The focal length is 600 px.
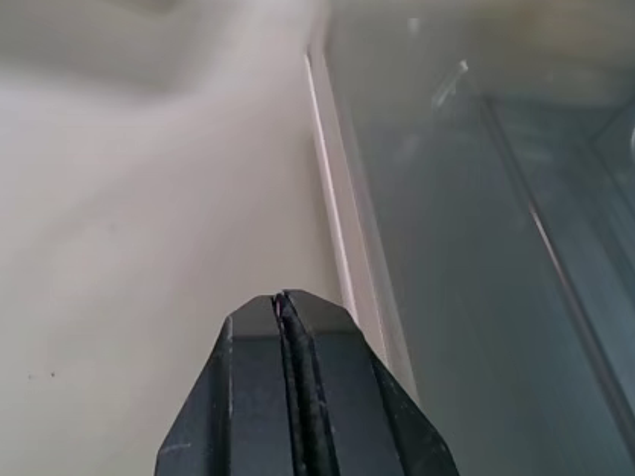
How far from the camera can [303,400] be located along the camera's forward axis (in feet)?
0.23

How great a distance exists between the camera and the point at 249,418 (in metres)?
0.06

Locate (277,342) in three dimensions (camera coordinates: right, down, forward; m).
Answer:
(-0.005, 0.013, 0.076)

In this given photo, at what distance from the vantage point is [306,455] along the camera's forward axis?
65mm

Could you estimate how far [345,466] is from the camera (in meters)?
0.06

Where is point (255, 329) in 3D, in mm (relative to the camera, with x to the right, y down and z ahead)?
(-8, 12, 78)

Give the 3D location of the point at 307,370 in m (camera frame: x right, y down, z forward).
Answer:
(-0.001, 0.016, 0.072)

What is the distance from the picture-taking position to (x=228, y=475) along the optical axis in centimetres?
5.9

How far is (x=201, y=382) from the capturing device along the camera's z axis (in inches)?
2.84

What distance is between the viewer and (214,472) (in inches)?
2.38

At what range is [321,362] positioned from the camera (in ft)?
0.24

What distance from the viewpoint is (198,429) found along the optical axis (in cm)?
6.5
